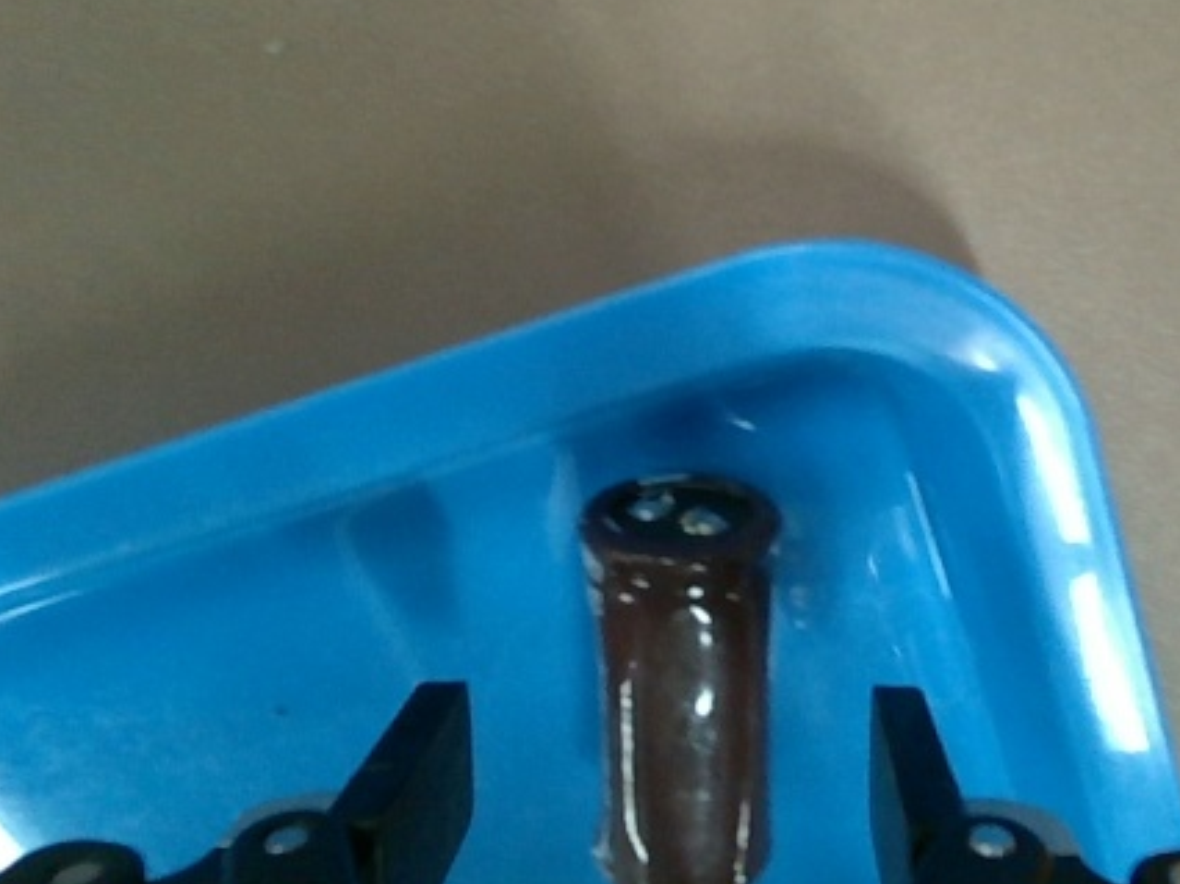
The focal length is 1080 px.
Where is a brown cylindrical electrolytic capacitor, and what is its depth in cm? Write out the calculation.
Position in the image: (677, 702)
Endpoints: (605, 692), (768, 692)
Apparent size = 768 - 605 = 163 px
True size ≈ 2.4 cm
Depth = focal length × true size / apparent size = 1080 × 2.4 / 163 = 15.9 cm
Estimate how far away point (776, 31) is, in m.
0.153
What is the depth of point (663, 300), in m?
0.132
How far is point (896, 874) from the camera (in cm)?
13.0
